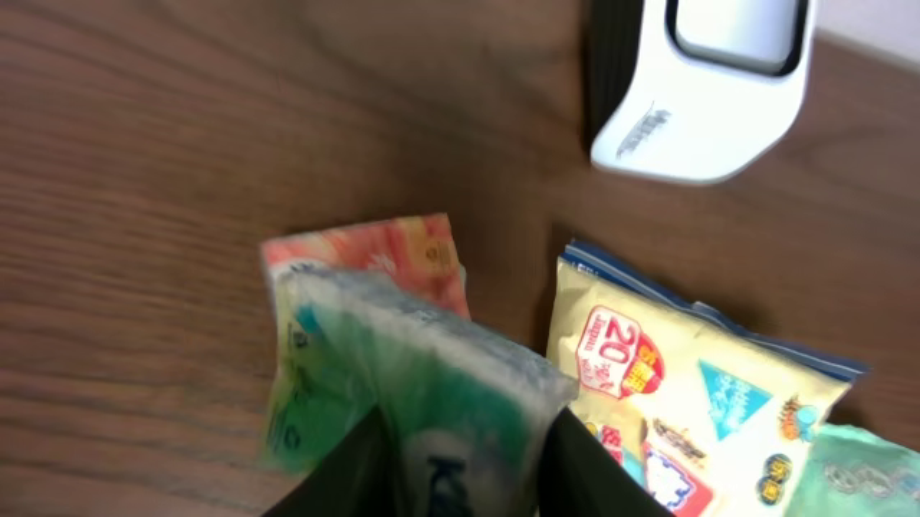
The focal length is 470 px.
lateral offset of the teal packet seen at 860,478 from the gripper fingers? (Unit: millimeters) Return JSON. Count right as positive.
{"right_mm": 172}

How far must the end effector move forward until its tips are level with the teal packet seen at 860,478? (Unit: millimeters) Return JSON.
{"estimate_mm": 67}

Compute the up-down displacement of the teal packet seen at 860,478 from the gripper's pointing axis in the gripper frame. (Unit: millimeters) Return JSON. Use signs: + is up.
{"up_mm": -100}

